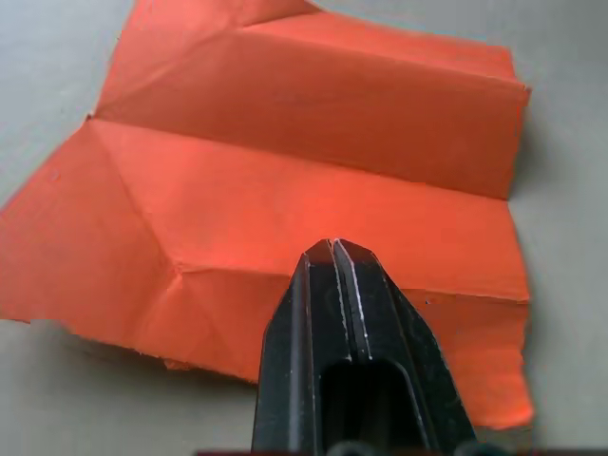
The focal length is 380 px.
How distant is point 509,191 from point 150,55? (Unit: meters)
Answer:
~0.135 m
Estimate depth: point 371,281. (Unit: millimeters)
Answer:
Its depth is about 69 mm.
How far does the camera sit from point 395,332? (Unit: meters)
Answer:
0.062 m.
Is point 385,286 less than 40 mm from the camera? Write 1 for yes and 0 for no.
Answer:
0
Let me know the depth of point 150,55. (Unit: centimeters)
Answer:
13.0 cm or so.
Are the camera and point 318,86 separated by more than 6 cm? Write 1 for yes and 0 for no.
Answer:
1
